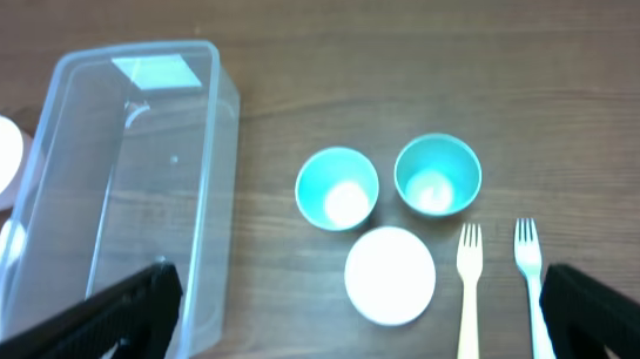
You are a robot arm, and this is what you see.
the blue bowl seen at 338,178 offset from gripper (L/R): 2.0 centimeters left.
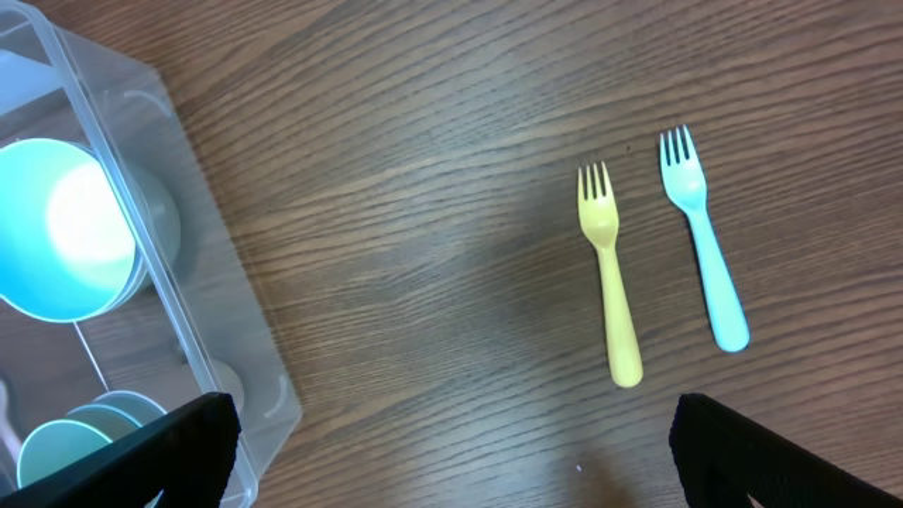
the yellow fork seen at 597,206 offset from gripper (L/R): 10.0 centimeters right.
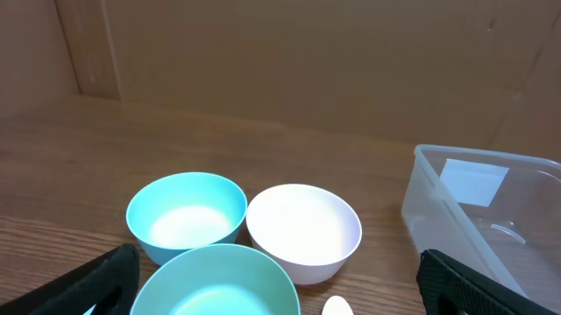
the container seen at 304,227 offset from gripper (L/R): 2.8 centimeters right.
